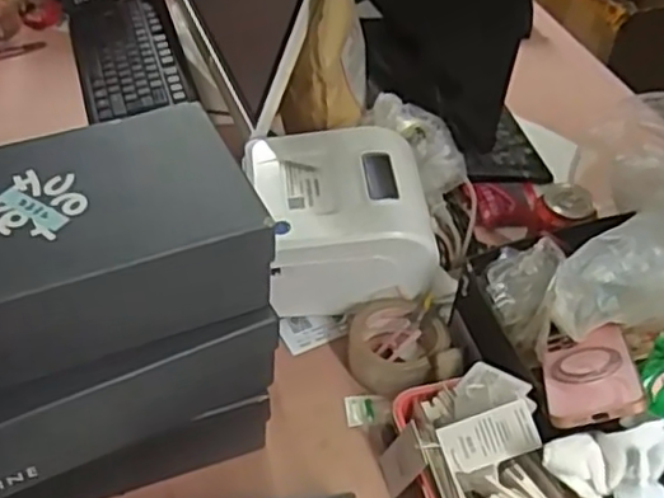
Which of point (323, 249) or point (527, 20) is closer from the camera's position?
point (323, 249)

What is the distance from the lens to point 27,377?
0.544 meters

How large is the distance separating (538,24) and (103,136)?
0.896 metres

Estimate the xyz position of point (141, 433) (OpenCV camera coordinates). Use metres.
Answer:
(-0.157, 0.152, 0.624)

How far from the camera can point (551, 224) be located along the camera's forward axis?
82.5 cm

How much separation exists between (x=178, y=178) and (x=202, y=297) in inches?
3.65

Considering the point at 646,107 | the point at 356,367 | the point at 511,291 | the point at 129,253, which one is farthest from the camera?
the point at 646,107

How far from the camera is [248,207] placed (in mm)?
556

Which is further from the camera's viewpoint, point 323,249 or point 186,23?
point 186,23

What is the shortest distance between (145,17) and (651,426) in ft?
3.078

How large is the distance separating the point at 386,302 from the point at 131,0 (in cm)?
67.3

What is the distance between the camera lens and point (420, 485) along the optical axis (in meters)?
0.666

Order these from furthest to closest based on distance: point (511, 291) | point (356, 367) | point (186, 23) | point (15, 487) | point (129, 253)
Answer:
point (186, 23) → point (356, 367) → point (511, 291) → point (15, 487) → point (129, 253)

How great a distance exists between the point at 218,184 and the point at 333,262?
0.730 ft

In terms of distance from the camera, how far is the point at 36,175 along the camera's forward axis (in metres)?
0.559

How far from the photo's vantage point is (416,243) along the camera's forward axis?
2.524 ft

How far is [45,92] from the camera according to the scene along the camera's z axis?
1134mm

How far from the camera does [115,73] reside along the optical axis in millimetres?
1141

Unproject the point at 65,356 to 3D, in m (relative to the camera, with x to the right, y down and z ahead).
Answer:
(-0.193, 0.078, 0.549)

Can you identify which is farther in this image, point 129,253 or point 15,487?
point 15,487

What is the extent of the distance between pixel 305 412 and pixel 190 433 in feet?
0.446

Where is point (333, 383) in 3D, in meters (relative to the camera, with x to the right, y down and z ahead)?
(0.002, 0.137, 0.786)

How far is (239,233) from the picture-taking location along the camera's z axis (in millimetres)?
542
